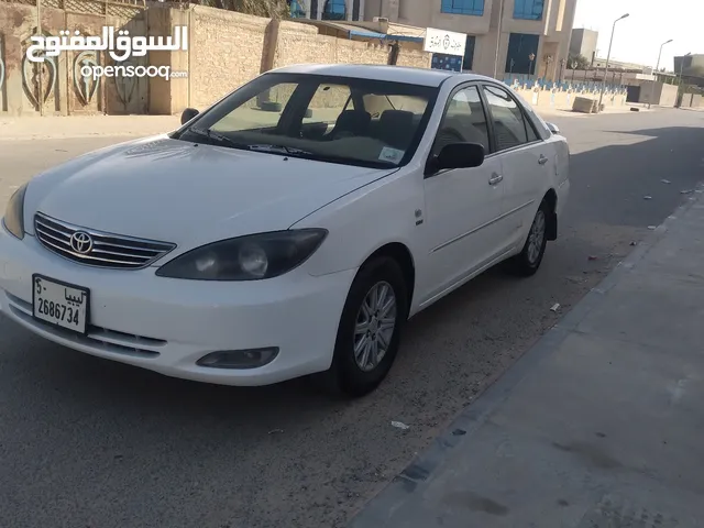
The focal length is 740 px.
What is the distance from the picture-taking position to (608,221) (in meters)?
9.51

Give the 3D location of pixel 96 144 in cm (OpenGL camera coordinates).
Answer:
(-476, 222, -1381)

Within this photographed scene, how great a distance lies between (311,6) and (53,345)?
69.9 m

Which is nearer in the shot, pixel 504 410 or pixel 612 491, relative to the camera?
pixel 612 491

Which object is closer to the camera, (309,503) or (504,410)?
(309,503)

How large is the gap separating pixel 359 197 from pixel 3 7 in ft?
53.0

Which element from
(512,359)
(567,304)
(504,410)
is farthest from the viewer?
(567,304)

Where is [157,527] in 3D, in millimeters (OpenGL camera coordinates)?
(-721, -979, -2760)

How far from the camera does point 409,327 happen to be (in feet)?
16.7

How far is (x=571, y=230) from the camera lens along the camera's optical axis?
8789 mm

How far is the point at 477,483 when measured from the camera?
319 cm

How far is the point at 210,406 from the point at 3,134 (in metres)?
12.6

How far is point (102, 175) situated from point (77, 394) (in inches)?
43.9

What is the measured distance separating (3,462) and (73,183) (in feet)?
4.55

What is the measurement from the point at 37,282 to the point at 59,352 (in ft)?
3.04

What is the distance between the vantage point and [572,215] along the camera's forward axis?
32.0 feet

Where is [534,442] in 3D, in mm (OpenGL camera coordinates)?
(879, -864, -3588)

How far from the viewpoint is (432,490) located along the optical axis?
3117 mm

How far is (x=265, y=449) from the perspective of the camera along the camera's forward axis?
11.1 feet

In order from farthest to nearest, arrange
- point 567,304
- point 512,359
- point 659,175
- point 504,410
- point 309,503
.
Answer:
point 659,175, point 567,304, point 512,359, point 504,410, point 309,503

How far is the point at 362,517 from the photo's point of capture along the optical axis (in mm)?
2898

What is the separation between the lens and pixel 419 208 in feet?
13.4

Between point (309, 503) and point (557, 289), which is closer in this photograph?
point (309, 503)
